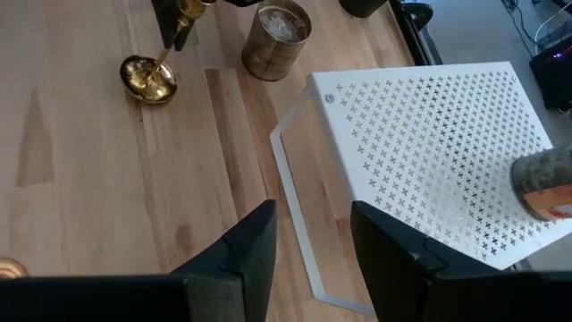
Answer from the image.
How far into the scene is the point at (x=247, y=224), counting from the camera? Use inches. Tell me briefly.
The point at (x=247, y=224) sits 3.2 inches from the camera.
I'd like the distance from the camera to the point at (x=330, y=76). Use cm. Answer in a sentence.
In this image, the depth of the point at (x=330, y=76) is roughly 27.9 centimetres.
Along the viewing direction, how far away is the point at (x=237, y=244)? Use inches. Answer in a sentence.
In camera coordinates, the point at (x=237, y=244) has a depth of 2.7 inches.
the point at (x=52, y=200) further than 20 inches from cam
No.
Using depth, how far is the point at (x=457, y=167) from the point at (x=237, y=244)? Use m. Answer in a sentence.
The vector from the point at (x=457, y=167) to the point at (x=237, y=244) has a length of 0.296 metres.
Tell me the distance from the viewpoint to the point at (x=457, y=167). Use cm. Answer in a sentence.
Relative to the camera, the point at (x=457, y=167) sits at a depth of 30.0 centimetres.
